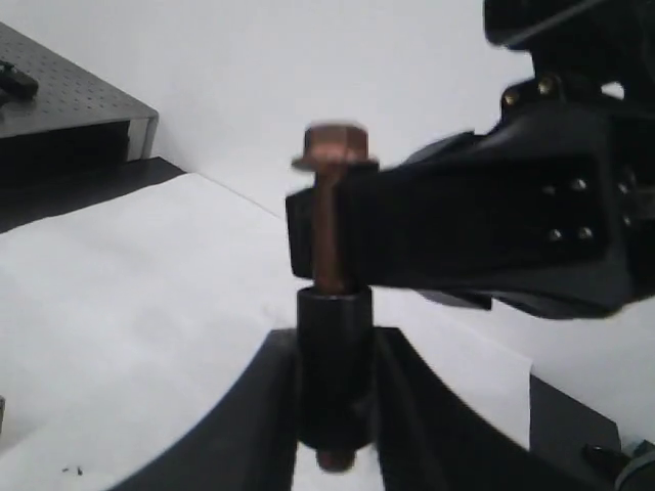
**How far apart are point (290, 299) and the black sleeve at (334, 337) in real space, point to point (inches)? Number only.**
20.0

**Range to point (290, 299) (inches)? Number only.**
24.0

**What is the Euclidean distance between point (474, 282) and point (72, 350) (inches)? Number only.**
16.2

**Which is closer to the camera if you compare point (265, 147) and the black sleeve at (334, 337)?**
black sleeve at (334, 337)

